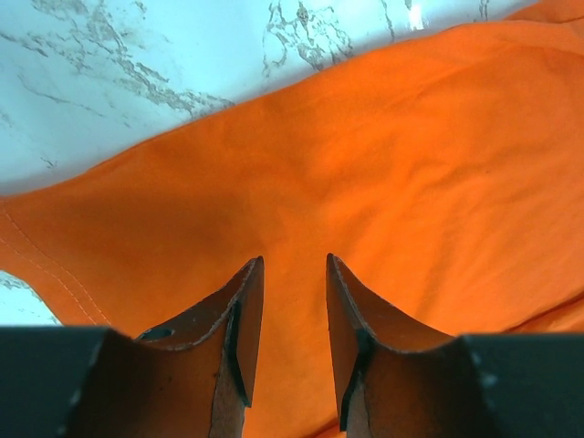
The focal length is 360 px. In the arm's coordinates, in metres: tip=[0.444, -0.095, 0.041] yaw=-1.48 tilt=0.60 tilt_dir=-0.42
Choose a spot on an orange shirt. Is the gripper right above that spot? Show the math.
Orange shirt: at (422, 161)
Where the gripper would land: (276, 240)
Error right in the image ~ 0.079 m
Error up in the image ~ 0.032 m
Image right, in the arm's axes = (cos(yaw), sin(yaw)) = (cos(-1.48), sin(-1.48)) = (0.091, -0.996)
Image up, in the arm's axes = (-sin(yaw), cos(yaw)) = (0.996, 0.091)
Move = error right * image right + error up * image up = 0.079 * (0.091, -0.996) + 0.032 * (0.996, 0.091) = (0.039, -0.076) m
Target = tip + move = (0.444, -0.095) + (0.039, -0.076) = (0.483, -0.171) m
Distance to move = sqrt(0.039**2 + (-0.076)**2) = 0.085 m
Lined up (within 0.02 m)? 0.085 >= 0.02, so no
